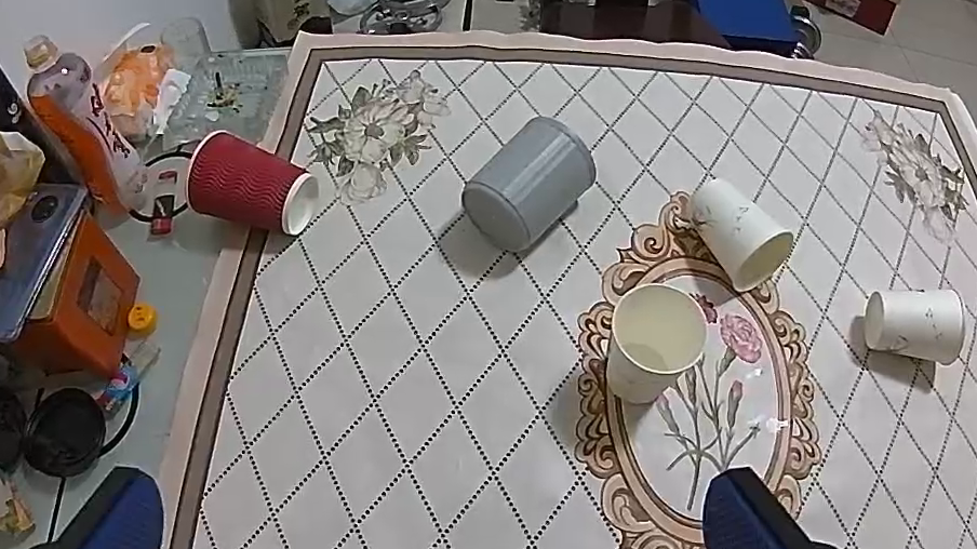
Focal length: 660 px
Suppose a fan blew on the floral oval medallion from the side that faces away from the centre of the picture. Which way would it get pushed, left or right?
Left
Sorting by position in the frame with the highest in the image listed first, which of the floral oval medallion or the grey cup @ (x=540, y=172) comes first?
The grey cup
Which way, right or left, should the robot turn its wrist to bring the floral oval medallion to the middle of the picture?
Right
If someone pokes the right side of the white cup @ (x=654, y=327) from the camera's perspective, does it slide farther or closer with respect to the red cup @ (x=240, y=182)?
Closer
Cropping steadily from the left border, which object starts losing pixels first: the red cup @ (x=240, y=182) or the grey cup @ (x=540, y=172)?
The red cup
